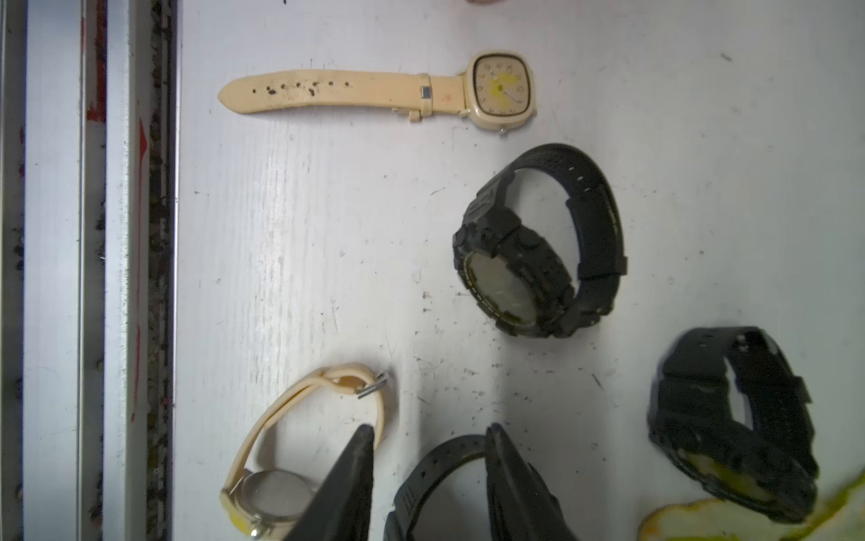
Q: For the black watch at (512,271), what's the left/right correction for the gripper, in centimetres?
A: right: 2.9
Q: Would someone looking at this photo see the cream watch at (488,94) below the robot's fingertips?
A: no
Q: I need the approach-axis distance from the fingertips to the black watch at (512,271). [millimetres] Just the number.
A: 35
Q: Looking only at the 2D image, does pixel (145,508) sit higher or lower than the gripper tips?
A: lower
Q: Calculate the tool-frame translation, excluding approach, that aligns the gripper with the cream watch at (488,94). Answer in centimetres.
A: right: 2.6, up: 9.2
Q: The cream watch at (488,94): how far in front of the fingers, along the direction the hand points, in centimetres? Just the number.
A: 10.2
